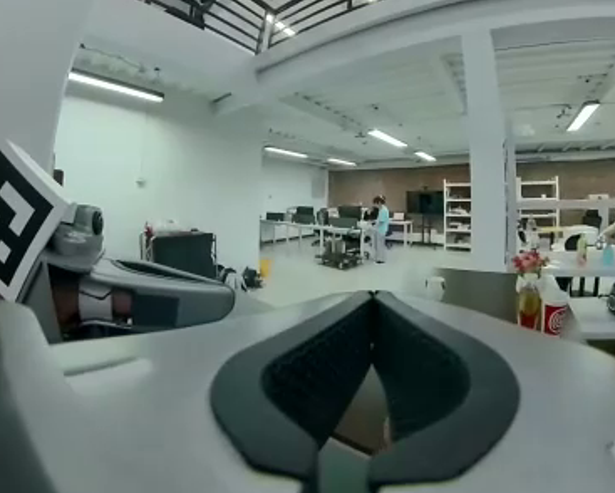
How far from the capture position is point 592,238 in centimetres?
194.0

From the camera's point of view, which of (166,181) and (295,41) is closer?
(295,41)

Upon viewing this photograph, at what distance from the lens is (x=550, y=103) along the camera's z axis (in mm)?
1998

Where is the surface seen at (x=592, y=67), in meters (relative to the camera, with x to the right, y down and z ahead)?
(2.779, -1.624, 1.056)

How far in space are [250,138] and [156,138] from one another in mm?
1559

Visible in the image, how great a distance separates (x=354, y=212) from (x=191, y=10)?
4.516 metres

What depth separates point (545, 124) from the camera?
2.461m

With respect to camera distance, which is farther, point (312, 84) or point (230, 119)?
point (230, 119)

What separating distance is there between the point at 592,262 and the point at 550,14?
5.343ft

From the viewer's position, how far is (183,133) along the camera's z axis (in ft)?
10.997

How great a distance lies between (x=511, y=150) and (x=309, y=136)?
4599 mm

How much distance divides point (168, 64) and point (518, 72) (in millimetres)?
3757

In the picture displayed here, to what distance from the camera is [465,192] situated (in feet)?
15.514

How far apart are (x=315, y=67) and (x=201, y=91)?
2.081m

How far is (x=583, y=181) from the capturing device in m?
3.206

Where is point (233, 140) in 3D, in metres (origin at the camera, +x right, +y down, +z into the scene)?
(-1.263, -1.655, 3.951)

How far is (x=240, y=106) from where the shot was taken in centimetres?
307.8

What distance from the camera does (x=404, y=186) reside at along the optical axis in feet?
17.888

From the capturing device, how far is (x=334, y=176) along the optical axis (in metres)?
6.090

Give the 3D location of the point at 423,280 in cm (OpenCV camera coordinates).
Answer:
(56.3, 19.4, 120.5)

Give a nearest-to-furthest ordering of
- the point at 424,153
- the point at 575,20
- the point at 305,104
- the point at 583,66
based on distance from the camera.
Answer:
the point at 575,20 < the point at 583,66 < the point at 305,104 < the point at 424,153

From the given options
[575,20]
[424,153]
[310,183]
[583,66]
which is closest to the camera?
[575,20]
